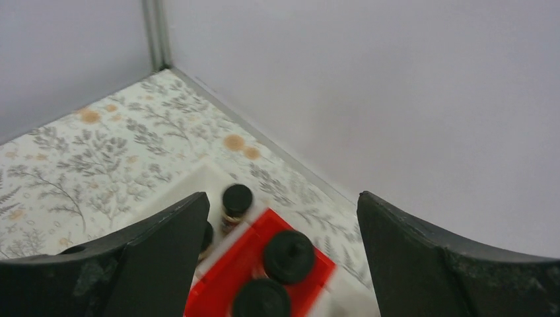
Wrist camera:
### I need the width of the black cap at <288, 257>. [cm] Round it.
6 cm

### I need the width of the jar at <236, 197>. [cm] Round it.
3 cm

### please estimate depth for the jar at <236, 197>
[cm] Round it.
36 cm

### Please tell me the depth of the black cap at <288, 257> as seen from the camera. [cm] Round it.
33 cm

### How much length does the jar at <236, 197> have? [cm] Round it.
6 cm

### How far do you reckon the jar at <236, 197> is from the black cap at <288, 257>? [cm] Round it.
10 cm

